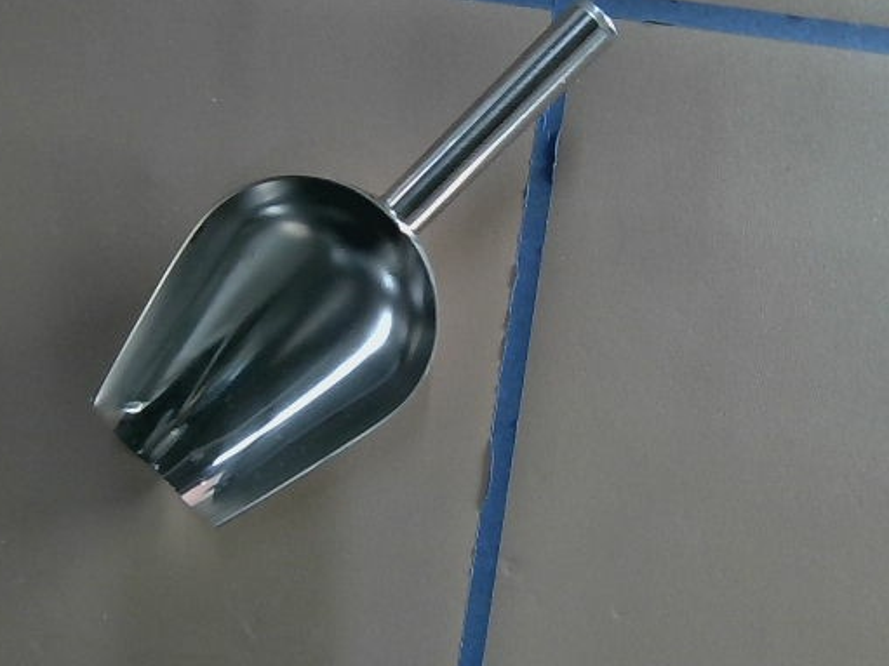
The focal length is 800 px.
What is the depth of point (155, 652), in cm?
33.9
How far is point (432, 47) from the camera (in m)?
0.32
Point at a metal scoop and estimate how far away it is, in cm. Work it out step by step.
Position in the image: (282, 336)
Edge pixels: (150, 463), (601, 12)
Span in pixels = √((601 − 150)² + (463 − 12)²) = 638 px
Real span ≈ 23.8 cm
Depth = focal length × real span / span in pixels = 800 × 23.8 / 638 = 29.8 cm
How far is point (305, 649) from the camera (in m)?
0.34
